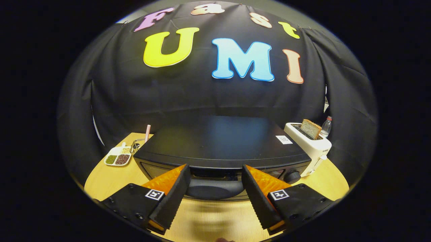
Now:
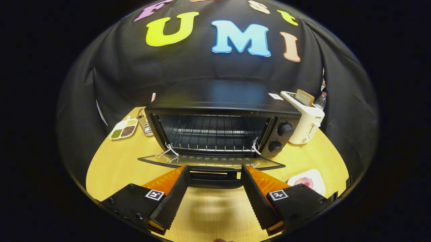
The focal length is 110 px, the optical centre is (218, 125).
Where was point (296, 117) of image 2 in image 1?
[305, 164]
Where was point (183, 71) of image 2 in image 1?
[181, 98]
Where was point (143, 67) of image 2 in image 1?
[140, 90]
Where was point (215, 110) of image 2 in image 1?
[214, 169]
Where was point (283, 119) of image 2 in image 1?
[291, 169]
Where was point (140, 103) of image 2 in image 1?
[137, 130]
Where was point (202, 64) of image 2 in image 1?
[202, 91]
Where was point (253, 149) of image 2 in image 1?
hidden
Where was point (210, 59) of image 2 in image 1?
[211, 86]
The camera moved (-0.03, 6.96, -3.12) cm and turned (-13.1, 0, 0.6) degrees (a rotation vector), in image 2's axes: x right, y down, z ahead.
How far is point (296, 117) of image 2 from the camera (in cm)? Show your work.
Match in image 1: (305, 164)
Lens distortion: too large to triangulate
Estimated depth: about 19.7 cm
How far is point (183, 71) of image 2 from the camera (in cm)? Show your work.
Match in image 1: (181, 98)
Lens distortion: too large to triangulate
Estimated depth: about 52.1 cm
